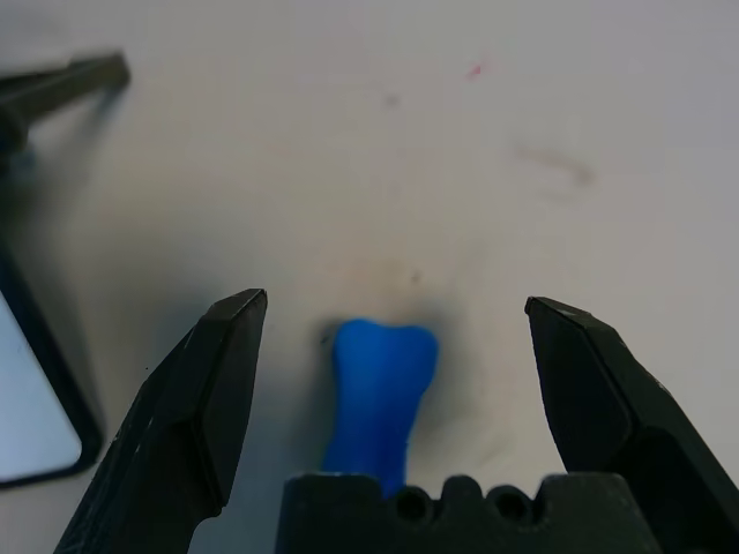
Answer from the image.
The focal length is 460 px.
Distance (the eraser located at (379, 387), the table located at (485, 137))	0.101 m
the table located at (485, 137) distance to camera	0.171 m
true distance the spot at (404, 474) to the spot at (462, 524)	0.077 m
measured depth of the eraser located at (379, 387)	0.136 m
